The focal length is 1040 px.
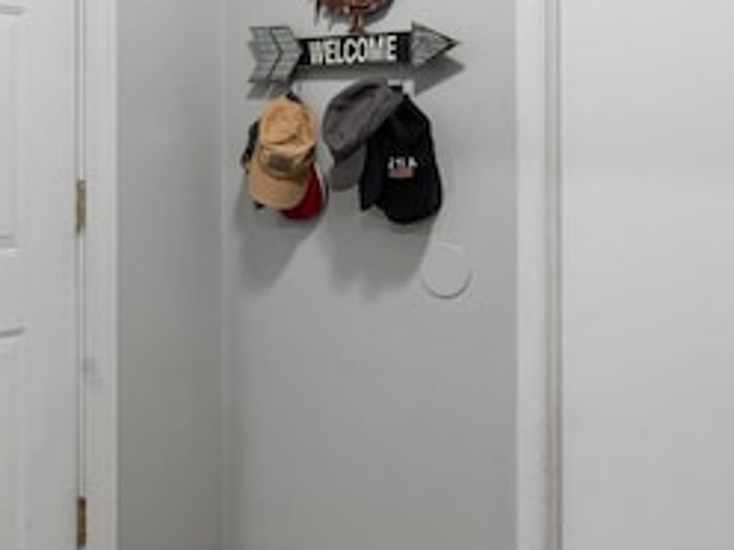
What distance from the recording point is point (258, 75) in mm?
2614

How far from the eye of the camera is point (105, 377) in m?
2.36

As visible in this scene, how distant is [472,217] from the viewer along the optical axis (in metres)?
2.41

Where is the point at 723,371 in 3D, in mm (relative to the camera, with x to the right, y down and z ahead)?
(671, 178, 2239)

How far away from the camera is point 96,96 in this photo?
7.46 ft

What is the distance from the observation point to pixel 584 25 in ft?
7.51

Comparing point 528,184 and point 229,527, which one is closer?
point 528,184

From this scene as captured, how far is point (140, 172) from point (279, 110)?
0.37 metres

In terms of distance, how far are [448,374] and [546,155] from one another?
54 cm

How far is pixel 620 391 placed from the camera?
2.34m

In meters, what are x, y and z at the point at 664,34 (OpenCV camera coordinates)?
(0.58, -0.49, 2.22)

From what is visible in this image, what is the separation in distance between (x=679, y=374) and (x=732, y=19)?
705 millimetres

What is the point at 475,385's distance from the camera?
244 centimetres

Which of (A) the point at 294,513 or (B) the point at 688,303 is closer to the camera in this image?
(B) the point at 688,303

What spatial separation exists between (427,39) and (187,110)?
64cm

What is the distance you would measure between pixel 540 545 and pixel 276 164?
100cm

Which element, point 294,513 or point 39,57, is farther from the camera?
point 294,513

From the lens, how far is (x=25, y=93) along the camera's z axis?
2104mm

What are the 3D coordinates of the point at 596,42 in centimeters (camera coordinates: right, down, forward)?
(46, -49, 228)

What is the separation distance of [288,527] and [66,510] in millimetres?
631

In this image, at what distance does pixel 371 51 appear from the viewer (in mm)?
2428
